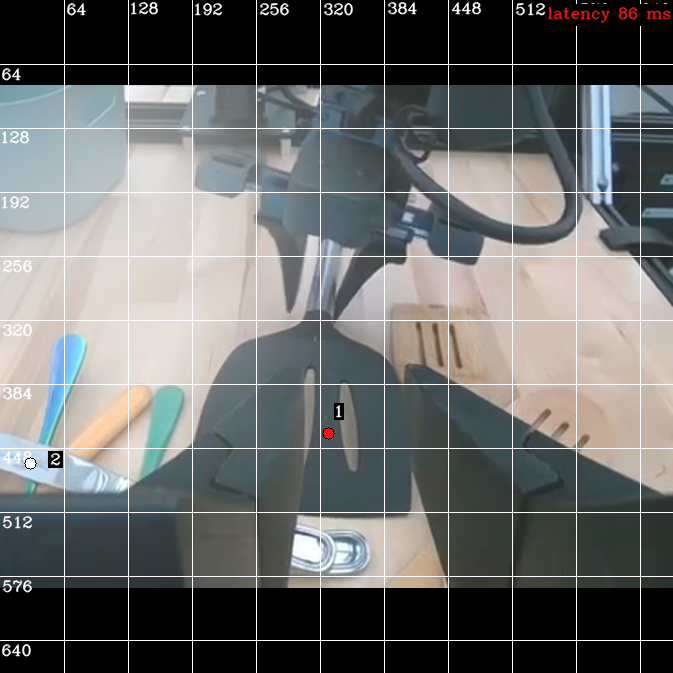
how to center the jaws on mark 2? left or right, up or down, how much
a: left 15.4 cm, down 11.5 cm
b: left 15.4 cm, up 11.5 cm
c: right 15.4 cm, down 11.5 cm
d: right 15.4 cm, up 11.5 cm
a
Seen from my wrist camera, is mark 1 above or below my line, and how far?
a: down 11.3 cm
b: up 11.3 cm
a
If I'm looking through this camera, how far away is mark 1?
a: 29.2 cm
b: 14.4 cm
a
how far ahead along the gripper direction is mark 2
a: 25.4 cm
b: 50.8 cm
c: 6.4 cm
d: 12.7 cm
d
